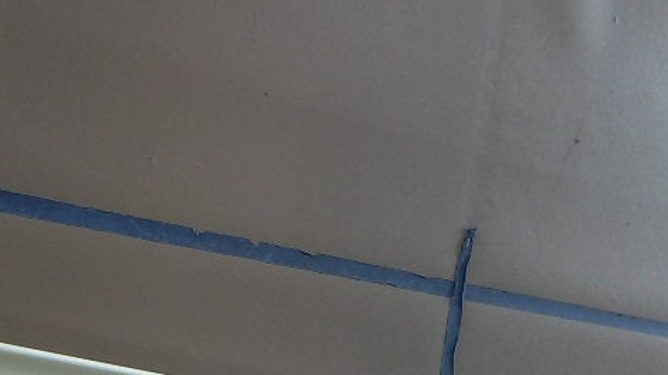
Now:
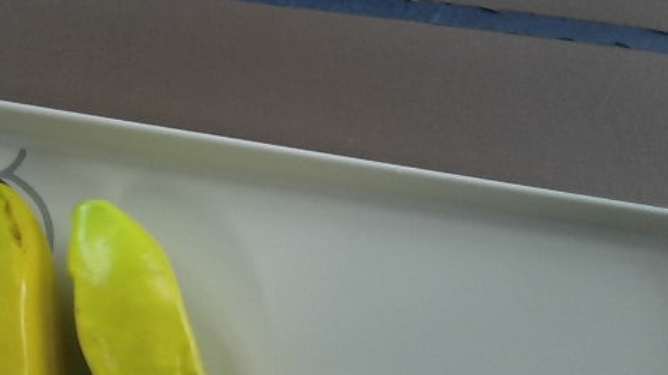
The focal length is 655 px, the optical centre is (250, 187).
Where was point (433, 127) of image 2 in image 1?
[249, 342]
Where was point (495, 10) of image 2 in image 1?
[311, 253]
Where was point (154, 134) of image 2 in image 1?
[44, 351]
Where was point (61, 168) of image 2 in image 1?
out of view
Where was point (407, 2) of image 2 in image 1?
[250, 243]
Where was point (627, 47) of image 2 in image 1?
[395, 286]
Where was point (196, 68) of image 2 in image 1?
[83, 289]
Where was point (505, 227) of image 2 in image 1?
out of view
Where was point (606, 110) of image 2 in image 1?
[370, 333]
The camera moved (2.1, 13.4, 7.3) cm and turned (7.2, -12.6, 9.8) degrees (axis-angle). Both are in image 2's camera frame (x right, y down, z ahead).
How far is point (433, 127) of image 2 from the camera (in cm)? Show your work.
In image 1: (249, 342)
Lens distortion: small
With the camera's turn undone = (249, 342) rotated by (-7.2, 12.6, -9.8) degrees = (434, 423)
Parallax in y = 423 − 127 = 296 px
Pixels from centre = 423 − 187 = 236 px
Depth = (focal length × move down − pixels from centre × move ahead) / parallax = (655 × 13.4 − 236 × 7.3) / 296 = (8777 − 1722.8) / 296 = 7054.2 / 296 = 23.8 cm
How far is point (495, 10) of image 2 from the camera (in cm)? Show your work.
In image 1: (311, 253)
Lens distortion: small
With the camera's turn undone = (311, 253) rotated by (-7.2, 12.6, -9.8) degrees = (483, 318)
Parallax in y = 318 − 10 = 308 px
Pixels from centre = 318 − 187 = 131 px
Depth = (focal length × move down − pixels from centre × move ahead) / parallax = (655 × 13.4 − 131 × 7.3) / 308 = (8777 − 956.3) / 308 = 7820.7 / 308 = 25.4 cm
